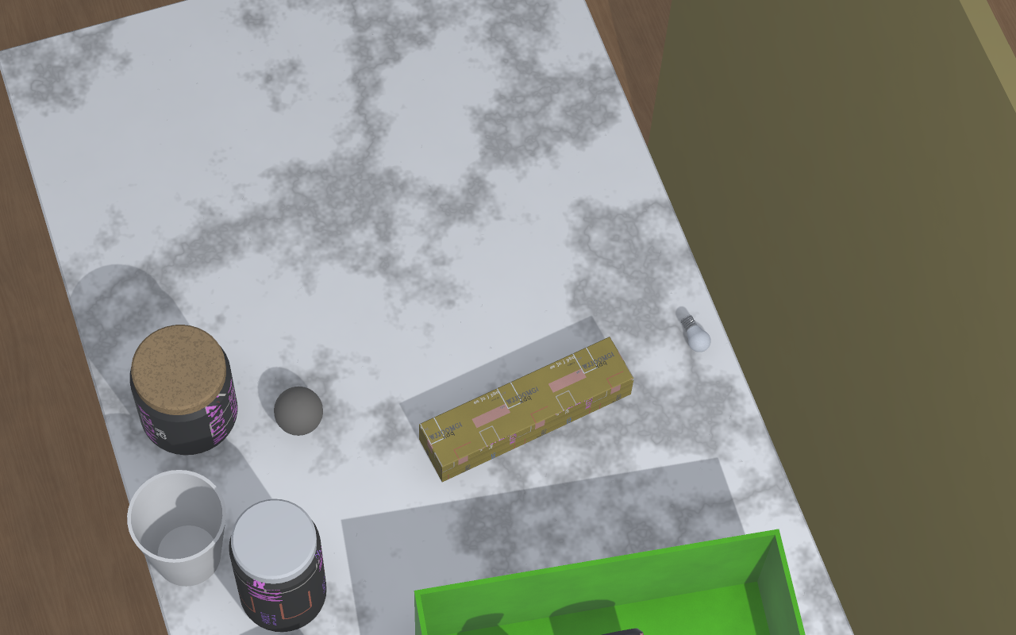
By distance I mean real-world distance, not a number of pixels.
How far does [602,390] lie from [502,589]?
230 millimetres

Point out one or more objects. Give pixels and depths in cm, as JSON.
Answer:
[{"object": "jar", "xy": [278, 565], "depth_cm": 185.9}, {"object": "box", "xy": [525, 409], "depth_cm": 203.0}]

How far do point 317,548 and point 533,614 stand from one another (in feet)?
0.676

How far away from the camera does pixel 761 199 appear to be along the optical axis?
2.468m

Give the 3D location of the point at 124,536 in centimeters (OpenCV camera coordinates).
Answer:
(-43.8, 25.0, 267.4)

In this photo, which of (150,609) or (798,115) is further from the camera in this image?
(150,609)

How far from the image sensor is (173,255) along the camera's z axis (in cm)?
212.5

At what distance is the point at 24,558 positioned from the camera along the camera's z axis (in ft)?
8.724

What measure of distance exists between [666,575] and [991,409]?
1.033ft

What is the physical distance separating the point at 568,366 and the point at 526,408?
55mm

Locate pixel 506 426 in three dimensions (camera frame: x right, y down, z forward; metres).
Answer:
(-0.002, 0.094, 2.022)

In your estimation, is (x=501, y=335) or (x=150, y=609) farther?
(x=150, y=609)

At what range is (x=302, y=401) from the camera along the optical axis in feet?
6.630

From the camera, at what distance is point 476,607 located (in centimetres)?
192.5

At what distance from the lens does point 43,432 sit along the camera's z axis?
8.941ft

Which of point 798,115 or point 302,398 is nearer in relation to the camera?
point 302,398

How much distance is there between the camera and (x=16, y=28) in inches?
116.45

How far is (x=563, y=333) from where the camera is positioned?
2.102 metres
